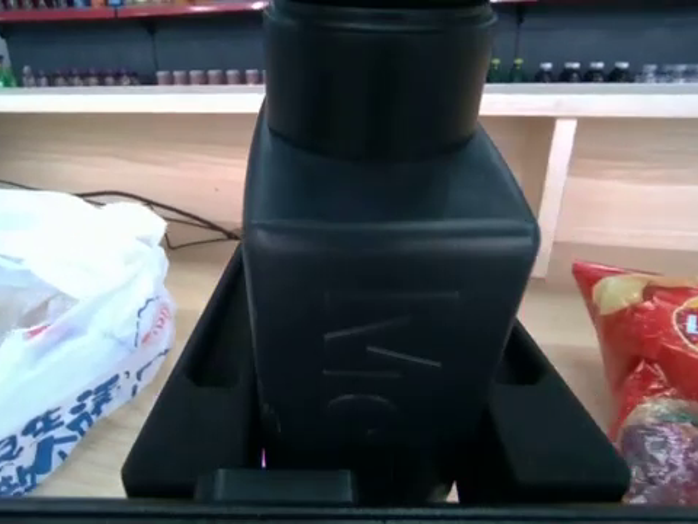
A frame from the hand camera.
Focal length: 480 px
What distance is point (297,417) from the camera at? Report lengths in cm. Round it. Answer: 7 centimeters
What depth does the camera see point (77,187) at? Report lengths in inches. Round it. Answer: 25 inches
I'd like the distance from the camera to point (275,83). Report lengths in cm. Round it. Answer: 6 centimeters
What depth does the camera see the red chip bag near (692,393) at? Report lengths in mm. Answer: 256 millimeters
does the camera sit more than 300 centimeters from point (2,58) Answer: no
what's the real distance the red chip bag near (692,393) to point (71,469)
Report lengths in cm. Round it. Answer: 34 centimeters
